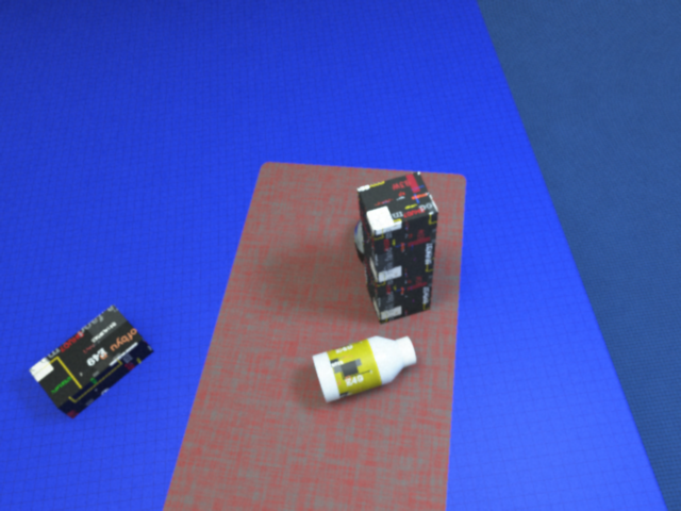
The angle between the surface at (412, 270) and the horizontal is 90°.
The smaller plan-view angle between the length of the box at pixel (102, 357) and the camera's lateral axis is 44°.
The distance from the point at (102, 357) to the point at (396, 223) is 362 mm.
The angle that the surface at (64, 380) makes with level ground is 0°.
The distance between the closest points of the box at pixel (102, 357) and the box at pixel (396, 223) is 258 mm.
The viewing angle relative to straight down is 33°.
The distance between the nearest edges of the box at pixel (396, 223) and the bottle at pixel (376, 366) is 29 mm.
